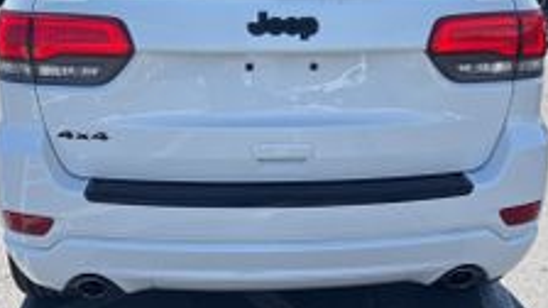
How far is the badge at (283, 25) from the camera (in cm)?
199.8
